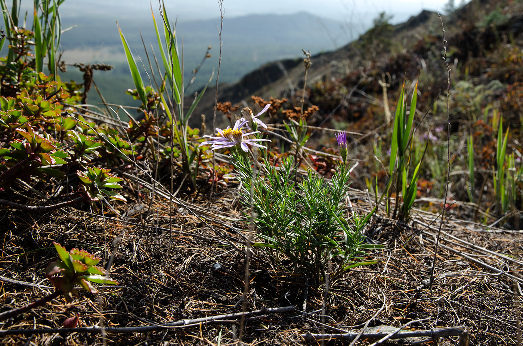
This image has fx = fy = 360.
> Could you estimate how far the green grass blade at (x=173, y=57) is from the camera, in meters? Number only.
0.35
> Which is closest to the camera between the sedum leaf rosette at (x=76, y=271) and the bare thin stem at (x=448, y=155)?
sedum leaf rosette
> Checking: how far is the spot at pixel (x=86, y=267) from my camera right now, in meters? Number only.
0.21
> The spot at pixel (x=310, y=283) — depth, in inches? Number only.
11
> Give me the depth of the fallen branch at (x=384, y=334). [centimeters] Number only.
24
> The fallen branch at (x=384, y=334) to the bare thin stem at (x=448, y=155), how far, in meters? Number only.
0.13
